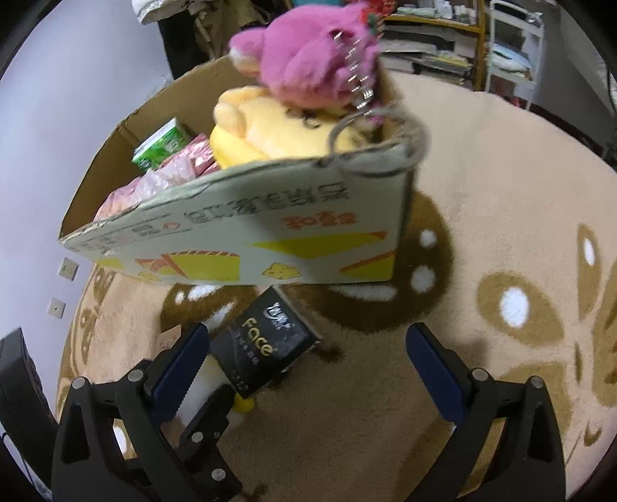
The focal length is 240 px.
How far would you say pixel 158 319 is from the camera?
18.7 cm

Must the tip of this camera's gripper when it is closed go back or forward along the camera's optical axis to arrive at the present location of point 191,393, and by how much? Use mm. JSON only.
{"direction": "forward", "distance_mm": 24}

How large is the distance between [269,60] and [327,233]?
7.1cm

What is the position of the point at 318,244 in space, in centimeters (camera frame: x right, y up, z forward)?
(0.5, 0.5, 9.9)

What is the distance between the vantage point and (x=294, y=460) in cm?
11.5

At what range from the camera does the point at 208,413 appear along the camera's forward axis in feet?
0.351

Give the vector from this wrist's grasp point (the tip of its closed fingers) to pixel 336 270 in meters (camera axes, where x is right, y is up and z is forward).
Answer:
(0.015, 0.029, 0.001)

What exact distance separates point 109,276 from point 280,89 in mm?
348

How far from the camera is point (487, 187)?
150 mm

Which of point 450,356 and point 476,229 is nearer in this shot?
point 450,356

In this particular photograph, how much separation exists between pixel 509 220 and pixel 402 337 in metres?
0.126

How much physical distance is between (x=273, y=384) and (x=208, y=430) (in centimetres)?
5.6

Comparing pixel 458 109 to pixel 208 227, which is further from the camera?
pixel 458 109

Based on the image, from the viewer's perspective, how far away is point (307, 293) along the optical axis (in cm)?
16.0

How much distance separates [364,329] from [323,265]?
0.053 m

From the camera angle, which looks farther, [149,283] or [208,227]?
[149,283]

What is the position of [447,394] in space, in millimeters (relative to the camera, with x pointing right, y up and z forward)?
(50, -50, 64)

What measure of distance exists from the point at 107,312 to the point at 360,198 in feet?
1.001

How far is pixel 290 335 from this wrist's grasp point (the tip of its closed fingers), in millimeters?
14

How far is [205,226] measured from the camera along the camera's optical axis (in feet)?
0.278

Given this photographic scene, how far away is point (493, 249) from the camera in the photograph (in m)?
0.131

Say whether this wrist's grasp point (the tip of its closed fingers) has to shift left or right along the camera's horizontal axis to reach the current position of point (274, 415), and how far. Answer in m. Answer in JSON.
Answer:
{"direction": "left", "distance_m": 0.023}

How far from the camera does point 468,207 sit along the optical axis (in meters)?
0.149

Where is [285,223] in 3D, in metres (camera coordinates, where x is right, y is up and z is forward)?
(-0.008, 0.012, 0.082)

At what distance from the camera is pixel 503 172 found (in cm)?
15.0

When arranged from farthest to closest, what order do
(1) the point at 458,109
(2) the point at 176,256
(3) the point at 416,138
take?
(1) the point at 458,109, (2) the point at 176,256, (3) the point at 416,138

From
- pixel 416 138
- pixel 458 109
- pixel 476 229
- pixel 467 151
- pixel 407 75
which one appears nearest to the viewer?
pixel 416 138
